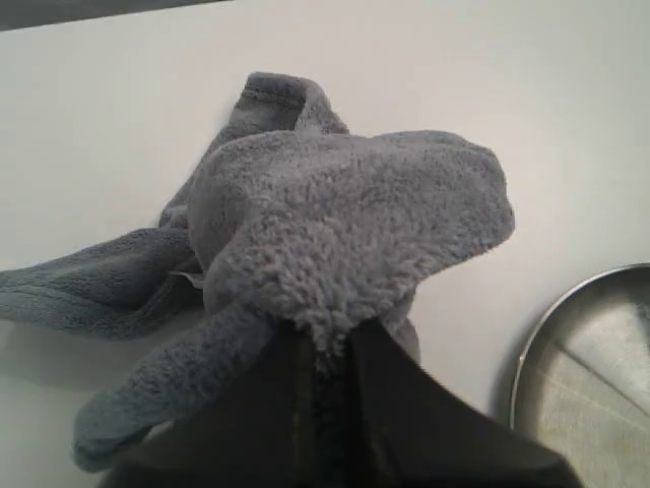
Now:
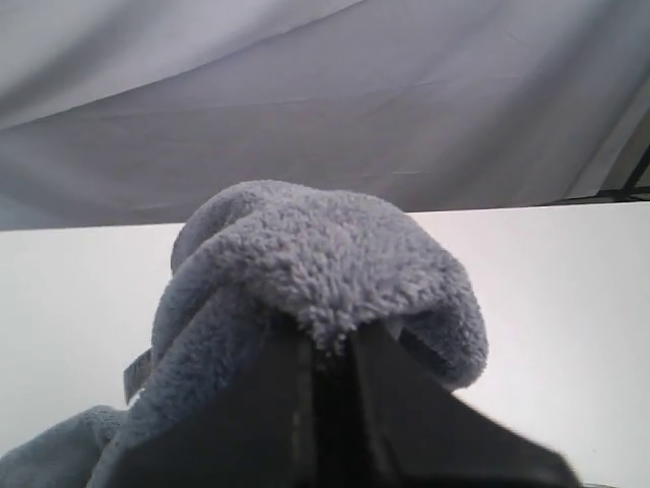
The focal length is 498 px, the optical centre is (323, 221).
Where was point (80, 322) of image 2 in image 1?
[70, 135]
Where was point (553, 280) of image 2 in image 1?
[625, 37]
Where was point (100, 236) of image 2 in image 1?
[71, 33]
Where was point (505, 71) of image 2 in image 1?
out of view
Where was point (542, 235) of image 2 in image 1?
out of view
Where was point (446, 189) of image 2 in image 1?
out of view
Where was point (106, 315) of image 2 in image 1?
[97, 125]
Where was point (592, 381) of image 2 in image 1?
out of view
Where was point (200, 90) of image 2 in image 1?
out of view
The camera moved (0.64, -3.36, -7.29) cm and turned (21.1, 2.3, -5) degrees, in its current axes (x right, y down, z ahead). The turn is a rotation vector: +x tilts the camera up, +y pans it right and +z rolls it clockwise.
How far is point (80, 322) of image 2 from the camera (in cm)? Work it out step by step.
Match in image 1: (70, 135)
Lens distortion: small
Without the rotation = (70, 135) rotated by (-21.1, -2.3, 5) degrees = (46, 297)
Shift in x = 46 - 80 = -34 px
Pixels from centre = 46 - 323 = -277 px
Depth = (focal length * move right - pixels from centre * move ahead) / shift = (498 * 0.64 - (-277) * (-7.29)) / (-34) = (318.72 - 2019.33) / (-34) = -1700.61 / (-34) = 50.0 cm
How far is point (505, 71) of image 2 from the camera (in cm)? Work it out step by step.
Match in image 1: out of view, so can't triangulate
Depth by eye ~ 119.0 cm
